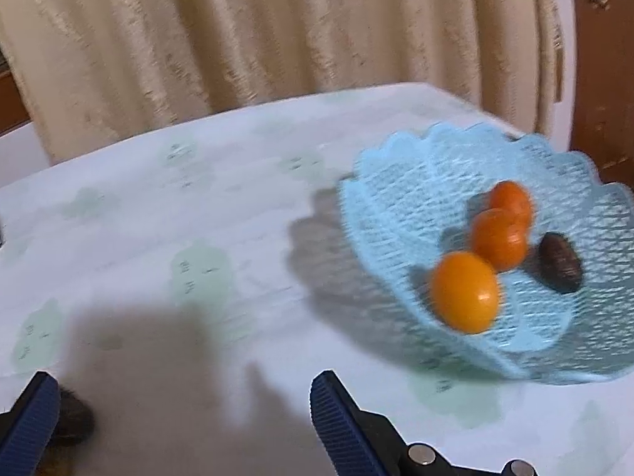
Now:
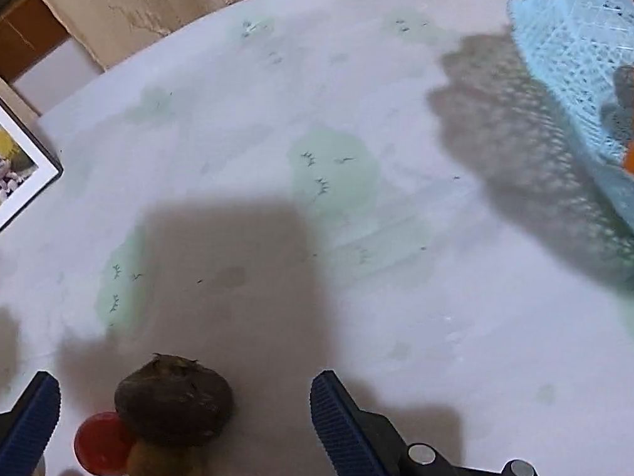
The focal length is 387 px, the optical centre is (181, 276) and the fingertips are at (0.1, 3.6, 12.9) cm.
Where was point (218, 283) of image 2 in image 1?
[102, 346]
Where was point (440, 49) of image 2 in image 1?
[317, 186]
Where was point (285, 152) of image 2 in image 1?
[169, 260]
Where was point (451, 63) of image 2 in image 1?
[321, 198]
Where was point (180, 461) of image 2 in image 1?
[51, 454]
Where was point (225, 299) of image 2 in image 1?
[104, 357]
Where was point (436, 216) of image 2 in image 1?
[265, 315]
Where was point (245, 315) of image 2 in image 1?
[114, 369]
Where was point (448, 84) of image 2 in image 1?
[311, 216]
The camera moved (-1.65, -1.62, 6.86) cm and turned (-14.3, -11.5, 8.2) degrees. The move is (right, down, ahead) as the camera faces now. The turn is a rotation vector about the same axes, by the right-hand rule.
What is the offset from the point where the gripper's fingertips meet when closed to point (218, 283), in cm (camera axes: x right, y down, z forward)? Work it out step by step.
Match in image 1: (102, 346)
Lens distortion: too large to triangulate
Estimated depth ≈ 17.7 cm
Right of the camera = (x − centre x) × depth ÷ focal length = (218 − 181) × 17.7 ÷ 387 = 1.7 cm
Down from the camera = (y − centre y) × depth ÷ focal length = (283 − 276) × 17.7 ÷ 387 = 0.3 cm
Offset = (right, down, depth) − fingertips = (1.7, 0.3, 17.7) − (0.1, 3.6, 12.9) = (1.6, -3.3, 4.8) cm
Would closing now pinch that exact spot? no
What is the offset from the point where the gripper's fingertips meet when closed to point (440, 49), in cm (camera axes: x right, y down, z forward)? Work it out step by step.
Match in image 1: (317, 186)
Lens distortion: too large to triangulate
Estimated depth ≈ 17.5 cm
Right of the camera ≈ 16.8 cm
Down from the camera ≈ -14.7 cm
Offset = (right, down, depth) − fingertips = (16.8, -14.7, 17.5) − (0.1, 3.6, 12.9) = (16.7, -18.3, 4.6) cm
Would closing now pinch that exact spot? no
